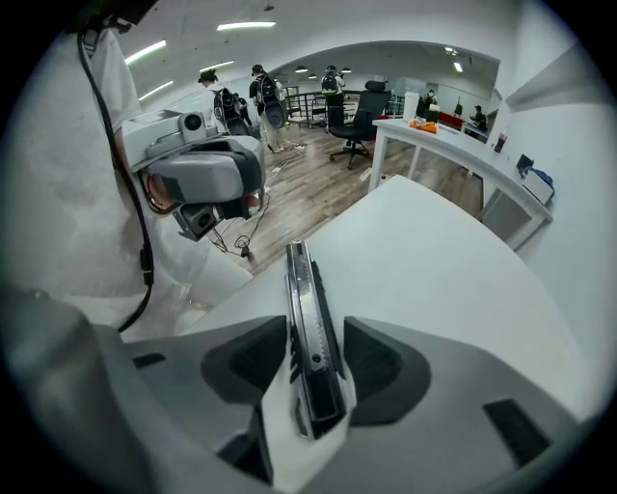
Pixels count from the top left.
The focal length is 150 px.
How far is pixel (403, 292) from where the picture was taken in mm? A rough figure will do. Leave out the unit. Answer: 123
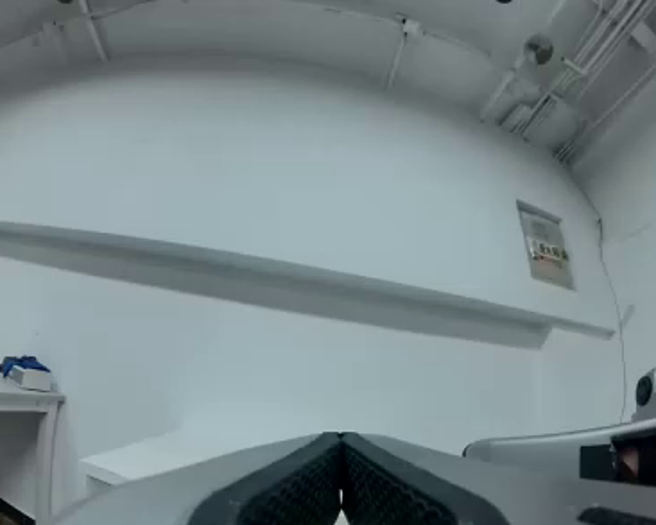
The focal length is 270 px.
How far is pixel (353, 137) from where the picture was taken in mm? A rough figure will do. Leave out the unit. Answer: 1536
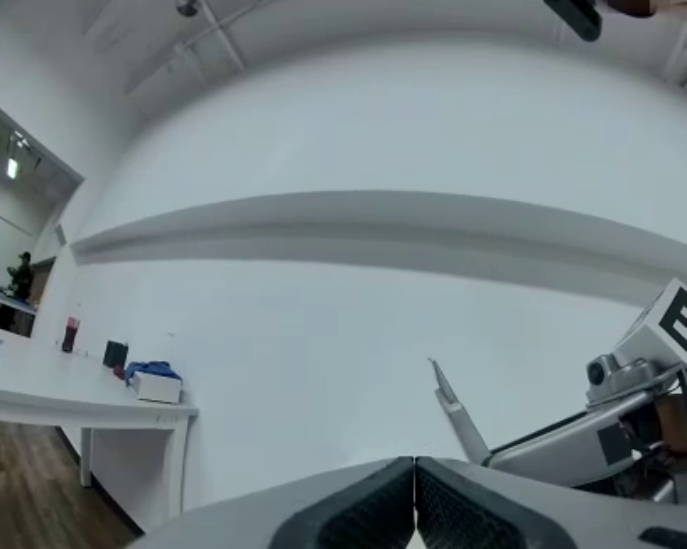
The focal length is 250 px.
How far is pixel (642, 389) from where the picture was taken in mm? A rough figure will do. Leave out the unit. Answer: 66
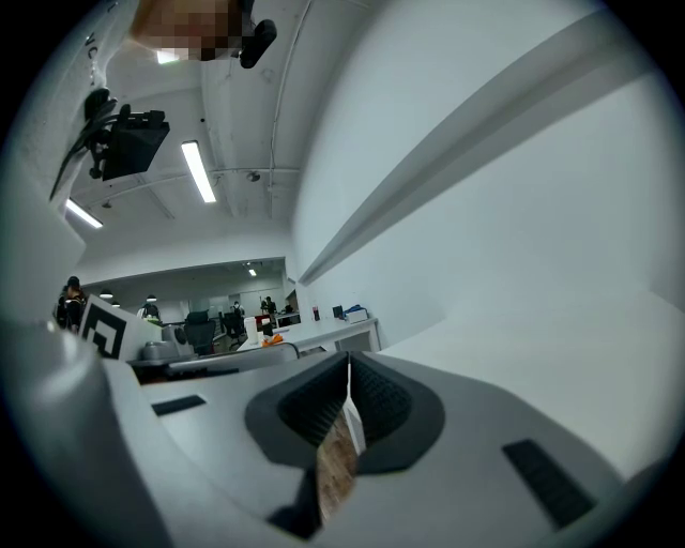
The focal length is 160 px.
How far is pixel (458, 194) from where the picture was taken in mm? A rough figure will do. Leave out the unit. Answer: 561
